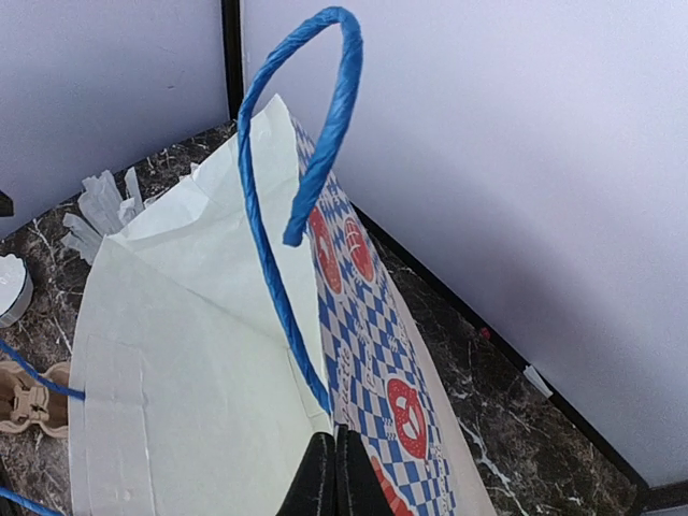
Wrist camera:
From the lens, pixel (455,185) is about 47.6 cm away.
The distance from the camera to pixel (71,266) comes out to 52.4 cm.
In this image, the depth of pixel (208,310) is roughly 24.2 cm.
